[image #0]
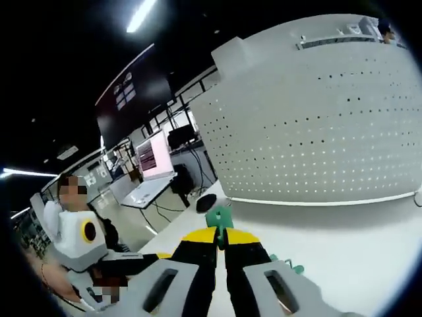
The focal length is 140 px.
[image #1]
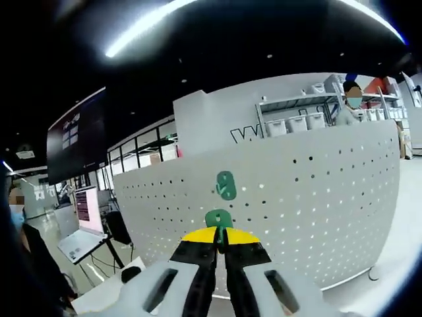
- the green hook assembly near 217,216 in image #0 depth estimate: 124 millimetres.
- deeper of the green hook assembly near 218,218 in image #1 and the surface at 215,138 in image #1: The surface at 215,138 in image #1.
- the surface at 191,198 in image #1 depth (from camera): 229 millimetres.
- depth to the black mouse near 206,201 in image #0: 540 millimetres.
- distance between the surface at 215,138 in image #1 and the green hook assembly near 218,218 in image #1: 2672 millimetres.
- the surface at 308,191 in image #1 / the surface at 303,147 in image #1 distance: 62 millimetres.
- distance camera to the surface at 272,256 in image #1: 191 millimetres.
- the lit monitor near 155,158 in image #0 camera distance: 726 millimetres.
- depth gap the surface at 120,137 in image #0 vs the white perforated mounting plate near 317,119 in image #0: 411 millimetres.
